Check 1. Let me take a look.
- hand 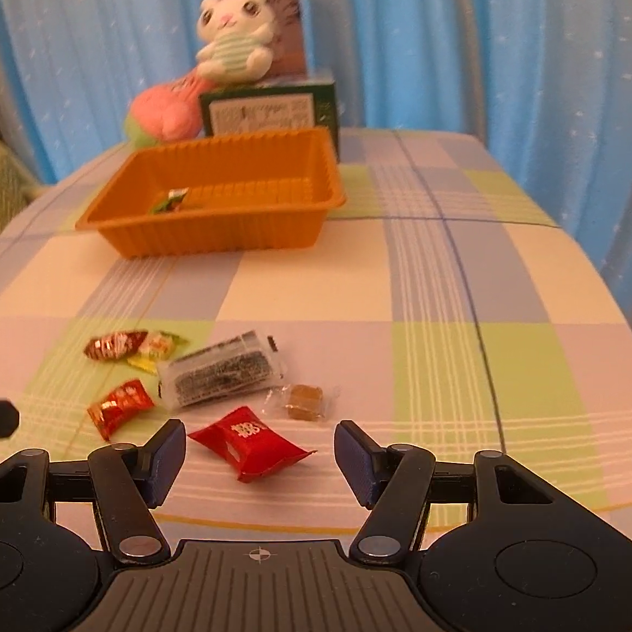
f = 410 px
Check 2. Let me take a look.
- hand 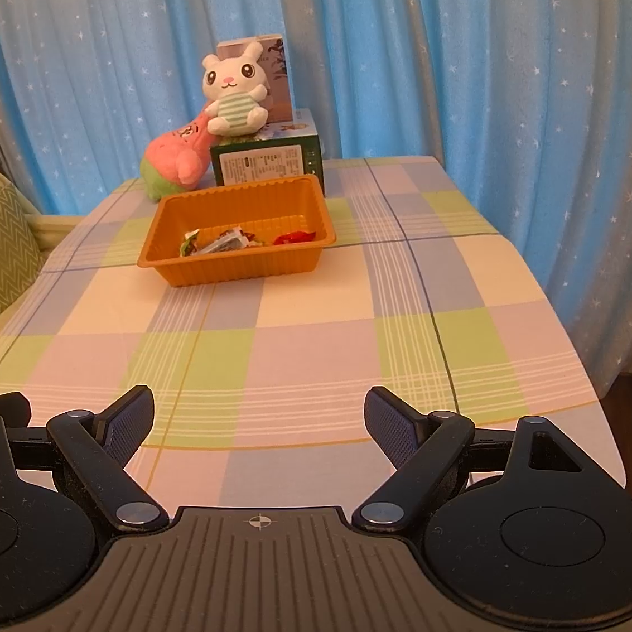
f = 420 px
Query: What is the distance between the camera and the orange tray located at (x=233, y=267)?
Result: Around 57 centimetres.
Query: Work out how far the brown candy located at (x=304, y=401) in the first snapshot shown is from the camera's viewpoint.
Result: The brown candy located at (x=304, y=401) in the first snapshot shown sits about 26 centimetres away.
